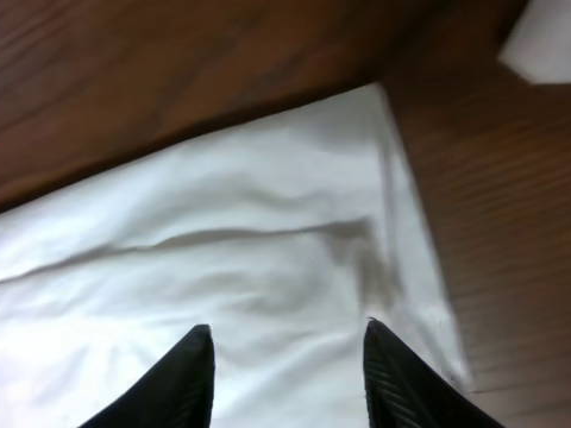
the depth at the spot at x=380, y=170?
around 0.159 meters
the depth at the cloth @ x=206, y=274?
around 0.196 meters
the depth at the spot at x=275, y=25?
around 0.157 meters
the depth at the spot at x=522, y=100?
around 0.140 meters
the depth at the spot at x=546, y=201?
around 0.146 meters
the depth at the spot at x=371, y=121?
around 0.155 meters
